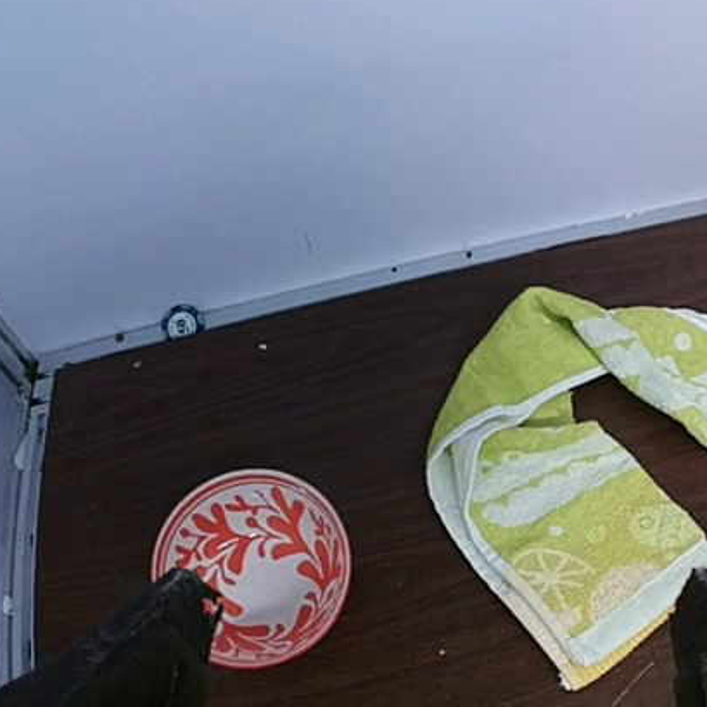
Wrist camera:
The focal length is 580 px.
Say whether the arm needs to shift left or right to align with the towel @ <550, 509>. right
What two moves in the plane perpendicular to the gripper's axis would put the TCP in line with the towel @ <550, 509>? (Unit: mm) right by 70 / down by 169
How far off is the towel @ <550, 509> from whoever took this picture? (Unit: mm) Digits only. 345
